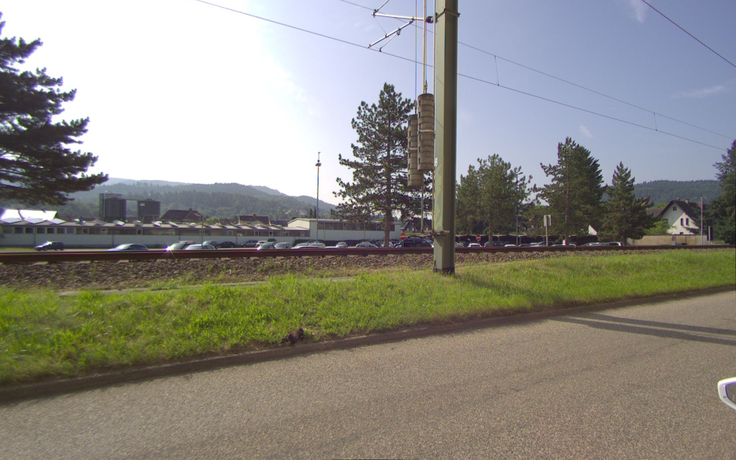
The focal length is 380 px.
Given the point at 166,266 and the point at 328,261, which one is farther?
the point at 328,261

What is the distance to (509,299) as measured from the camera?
22.7ft

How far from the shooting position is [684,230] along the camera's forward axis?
67.5m

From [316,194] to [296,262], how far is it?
174ft

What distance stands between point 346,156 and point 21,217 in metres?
84.3

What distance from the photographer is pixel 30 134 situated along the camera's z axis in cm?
1664

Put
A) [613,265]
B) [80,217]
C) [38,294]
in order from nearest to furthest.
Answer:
[38,294] < [613,265] < [80,217]

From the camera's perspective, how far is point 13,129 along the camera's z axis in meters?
19.4

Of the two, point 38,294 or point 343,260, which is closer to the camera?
point 38,294

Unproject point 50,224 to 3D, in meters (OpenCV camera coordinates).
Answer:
(-60.78, -1.45, 71.47)

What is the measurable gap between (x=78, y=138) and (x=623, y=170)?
53.8 m

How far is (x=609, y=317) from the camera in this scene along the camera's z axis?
22.9ft

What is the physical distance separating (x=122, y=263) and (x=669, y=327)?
983cm

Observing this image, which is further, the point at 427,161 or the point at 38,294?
the point at 427,161

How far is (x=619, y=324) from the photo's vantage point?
6398mm

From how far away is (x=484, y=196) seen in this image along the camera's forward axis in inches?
1206

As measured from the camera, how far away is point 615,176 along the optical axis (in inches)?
1841

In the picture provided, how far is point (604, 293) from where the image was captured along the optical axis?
8.45 meters

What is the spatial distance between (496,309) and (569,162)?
1495 inches

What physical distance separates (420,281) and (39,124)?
18957mm

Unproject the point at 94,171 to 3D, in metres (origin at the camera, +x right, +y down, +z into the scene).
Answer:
(-16.72, -3.59, 22.84)

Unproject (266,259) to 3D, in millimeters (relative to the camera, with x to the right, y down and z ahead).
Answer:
(-2293, 565, 8340)

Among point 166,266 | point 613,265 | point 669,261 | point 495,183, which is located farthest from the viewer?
point 495,183
